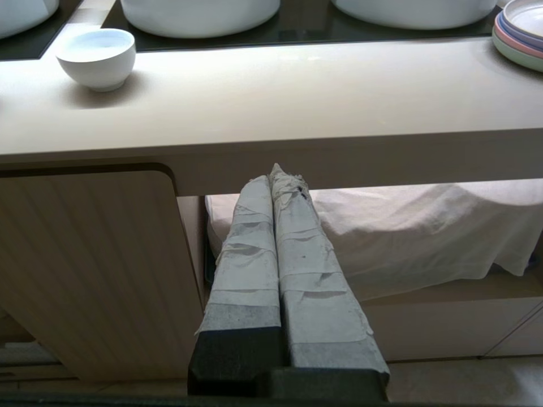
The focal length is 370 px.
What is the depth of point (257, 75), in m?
0.560
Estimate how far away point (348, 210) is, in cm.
75.5
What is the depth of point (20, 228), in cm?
55.0
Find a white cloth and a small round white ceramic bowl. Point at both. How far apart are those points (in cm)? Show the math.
White cloth: at (419, 236), depth ≈ 74.7 cm
Small round white ceramic bowl: at (93, 44), depth ≈ 54.7 cm
Difference in the image plane ≈ 66.5 cm
Depth difference = 74.7 - 54.7 = 20.0 cm
Straight-line distance = √(difference in the image plane² + depth difference²) = √(66.5² + 20.0²) = 69.4 cm
